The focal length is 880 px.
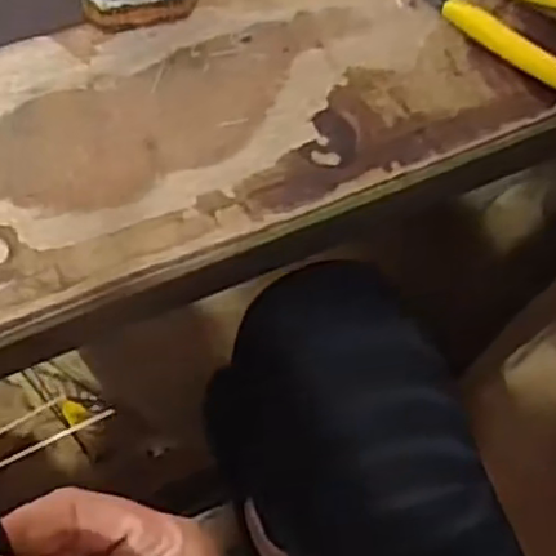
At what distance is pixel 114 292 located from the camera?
0.41 m

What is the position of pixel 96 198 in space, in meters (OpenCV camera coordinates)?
(-0.088, -0.039, 0.423)

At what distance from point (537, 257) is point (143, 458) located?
48.7 centimetres

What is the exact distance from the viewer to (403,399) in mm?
434

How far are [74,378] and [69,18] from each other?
2.280 feet

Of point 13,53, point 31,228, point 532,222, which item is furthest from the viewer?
point 532,222

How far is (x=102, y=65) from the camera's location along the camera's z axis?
0.46 metres

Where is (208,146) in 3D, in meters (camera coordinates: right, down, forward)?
(-0.035, -0.065, 0.436)

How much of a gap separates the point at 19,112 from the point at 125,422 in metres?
0.62

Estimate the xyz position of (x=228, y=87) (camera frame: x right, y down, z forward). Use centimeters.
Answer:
(-2.5, -9.7, 45.3)

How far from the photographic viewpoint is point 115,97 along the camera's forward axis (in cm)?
44.8

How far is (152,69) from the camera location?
17.99 inches

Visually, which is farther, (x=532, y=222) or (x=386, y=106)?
(x=532, y=222)

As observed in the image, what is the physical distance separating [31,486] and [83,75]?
73.3 cm

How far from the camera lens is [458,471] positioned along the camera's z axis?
440 mm

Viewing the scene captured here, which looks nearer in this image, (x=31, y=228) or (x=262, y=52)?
(x=31, y=228)

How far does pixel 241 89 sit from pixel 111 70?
6.9cm

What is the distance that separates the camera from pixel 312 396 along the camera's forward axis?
1.514ft

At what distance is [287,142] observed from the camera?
17.27 inches

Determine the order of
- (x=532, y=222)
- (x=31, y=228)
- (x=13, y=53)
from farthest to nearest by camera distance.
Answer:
(x=532, y=222), (x=13, y=53), (x=31, y=228)

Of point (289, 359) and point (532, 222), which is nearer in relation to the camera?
point (289, 359)

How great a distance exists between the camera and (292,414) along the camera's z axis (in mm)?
471

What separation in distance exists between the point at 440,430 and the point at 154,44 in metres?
0.24
